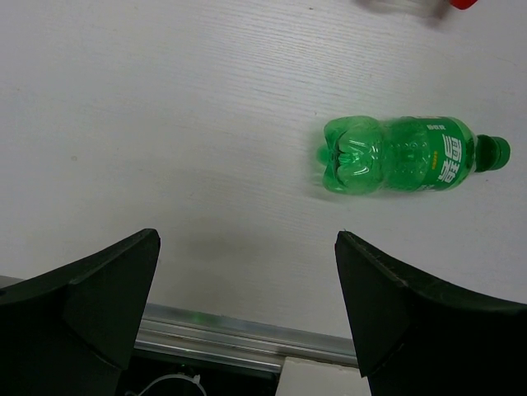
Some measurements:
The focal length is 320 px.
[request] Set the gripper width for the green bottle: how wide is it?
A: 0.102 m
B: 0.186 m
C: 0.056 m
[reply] C: 0.056 m
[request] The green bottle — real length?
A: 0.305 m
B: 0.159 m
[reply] B: 0.159 m
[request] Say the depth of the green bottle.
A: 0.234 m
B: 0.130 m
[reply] A: 0.234 m
